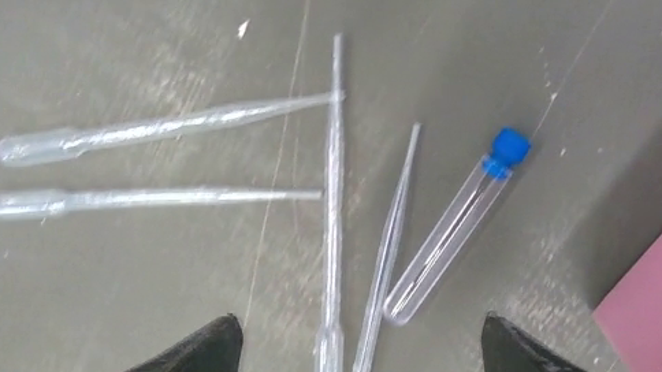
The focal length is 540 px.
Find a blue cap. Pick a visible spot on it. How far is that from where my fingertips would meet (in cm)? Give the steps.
Where the fingertips would meet: at (361, 326), depth ≈ 14.9 cm
Blue cap: at (509, 147), depth ≈ 19.5 cm
Forward = object depth − fingertip depth = 19.5 − 14.9 = 4.6 cm
Right of the fingertips ≈ 5.3 cm
Down from the fingertips ≈ -5.9 cm
Distance = √(forward² + right² + down²) = √(4.6² + 5.3² + (-5.9)²) = 9.2 cm
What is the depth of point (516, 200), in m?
0.207
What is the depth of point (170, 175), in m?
0.228
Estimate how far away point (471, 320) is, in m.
0.221
